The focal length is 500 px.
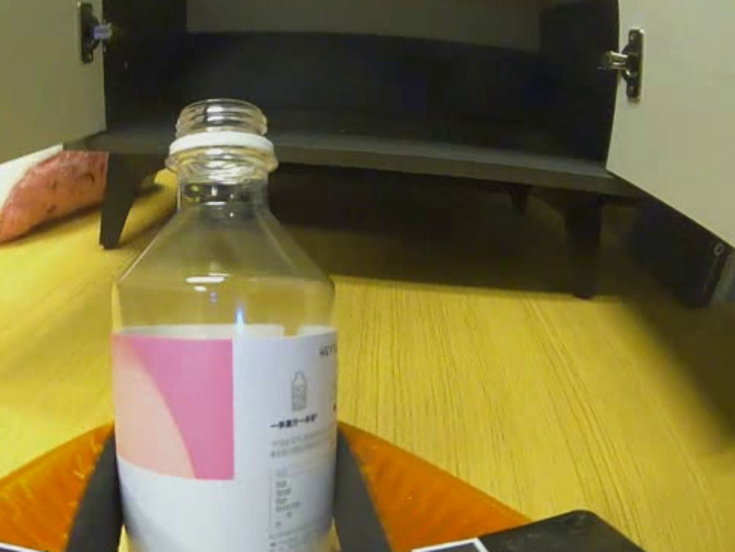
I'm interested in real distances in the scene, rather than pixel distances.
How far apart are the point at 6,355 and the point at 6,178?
0.253 metres

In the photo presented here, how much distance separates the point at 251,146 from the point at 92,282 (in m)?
0.337

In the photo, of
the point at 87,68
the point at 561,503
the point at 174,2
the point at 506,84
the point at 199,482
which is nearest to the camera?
the point at 199,482

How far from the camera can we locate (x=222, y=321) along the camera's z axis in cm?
10.8

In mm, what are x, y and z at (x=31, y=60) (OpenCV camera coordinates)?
(-225, -171, 247)

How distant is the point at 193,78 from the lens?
1.814ft

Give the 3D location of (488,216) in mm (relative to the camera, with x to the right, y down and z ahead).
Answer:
(164, -85, 637)

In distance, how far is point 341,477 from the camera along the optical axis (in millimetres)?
126

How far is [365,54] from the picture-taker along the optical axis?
555mm

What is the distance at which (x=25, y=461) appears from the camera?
199 mm

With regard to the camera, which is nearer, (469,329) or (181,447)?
(181,447)

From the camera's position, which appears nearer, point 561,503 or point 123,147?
point 561,503

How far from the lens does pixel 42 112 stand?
0.274 m

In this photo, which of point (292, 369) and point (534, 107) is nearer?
point (292, 369)

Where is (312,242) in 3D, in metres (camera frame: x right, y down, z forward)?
(-0.058, -0.040, 0.511)

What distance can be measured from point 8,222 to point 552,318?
1.823ft

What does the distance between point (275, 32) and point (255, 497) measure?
601mm

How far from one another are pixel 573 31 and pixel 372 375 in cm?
42.9

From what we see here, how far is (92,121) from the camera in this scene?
341mm

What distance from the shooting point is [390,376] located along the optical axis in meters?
0.323

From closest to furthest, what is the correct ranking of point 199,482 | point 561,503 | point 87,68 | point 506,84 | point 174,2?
point 199,482, point 561,503, point 87,68, point 174,2, point 506,84

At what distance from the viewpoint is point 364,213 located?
61.2 centimetres

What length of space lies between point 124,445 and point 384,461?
0.229ft
